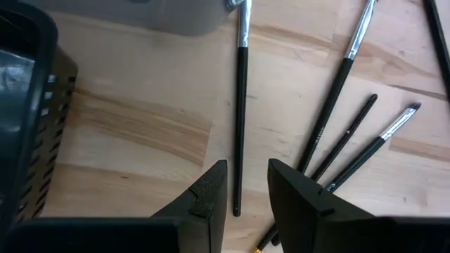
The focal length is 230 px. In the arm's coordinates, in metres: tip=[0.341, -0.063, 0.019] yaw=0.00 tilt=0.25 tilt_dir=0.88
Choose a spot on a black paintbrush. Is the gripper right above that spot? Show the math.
Black paintbrush: pixel (240, 113)
Going straight down, the gripper lands at: (235, 151)
Gap right in the picture ~ 0.004 m
Gap up in the picture ~ 0.023 m
Picture right, in the arm's axes = (cos(yaw), sin(yaw)) = (cos(0.00), sin(0.00)) = (1.000, 0.000)
Picture up, in the arm's axes = (-sin(yaw), cos(yaw)) = (0.000, 1.000)
Move = gap right * picture right + gap up * picture up = 0.004 * (1.000, 0.000) + 0.023 * (0.000, 1.000) = (0.004, 0.023) m
Goal = tip + move = (0.341, -0.063) + (0.004, 0.023) = (0.345, -0.040) m
Distance to move = sqrt(0.004**2 + 0.023**2) = 0.023 m
Lined up (within 0.02 m)? 0.023 >= 0.02, so no
